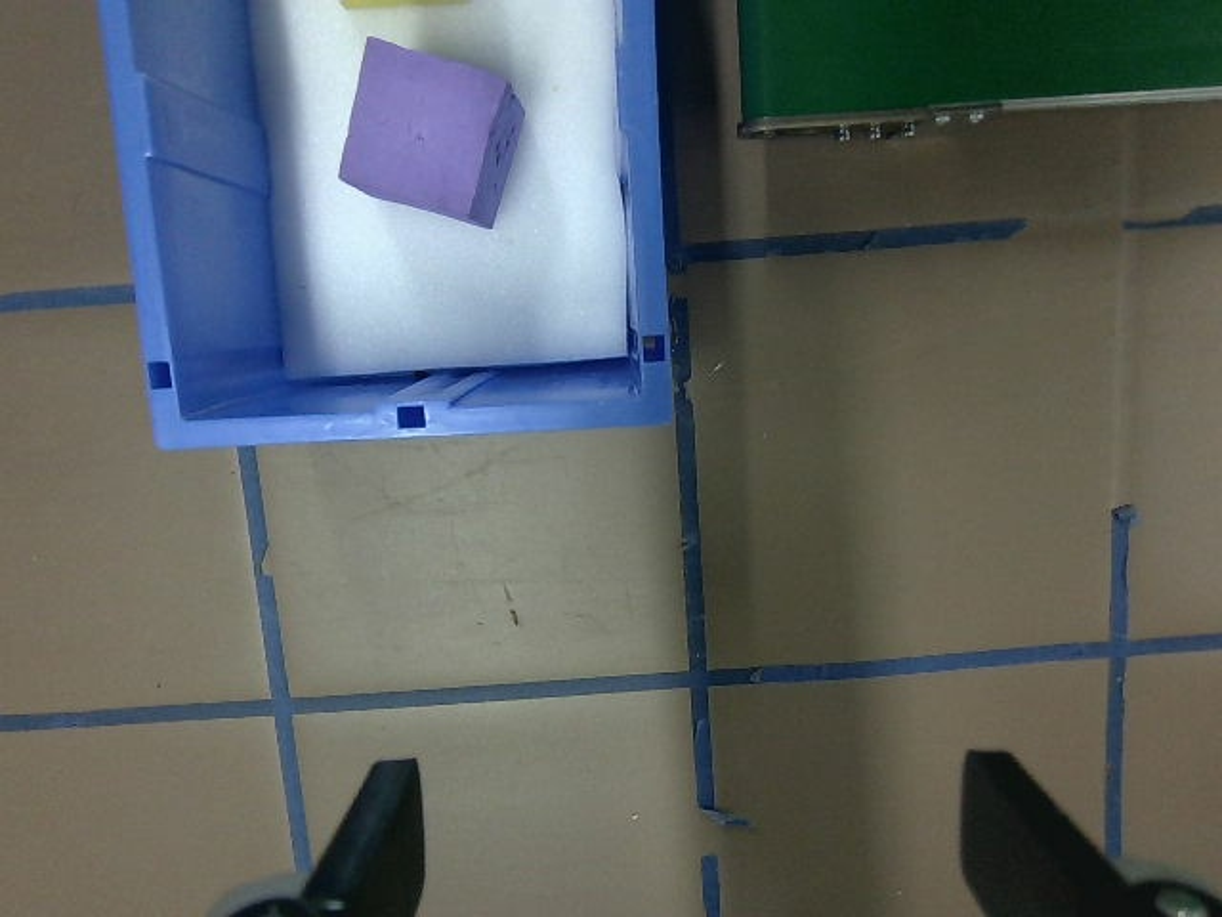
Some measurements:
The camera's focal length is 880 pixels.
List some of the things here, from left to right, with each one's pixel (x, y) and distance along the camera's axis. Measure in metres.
blue plastic bin: [193, 167]; 0.360 m
purple block: [428, 132]; 0.371 m
green box: [806, 65]; 0.384 m

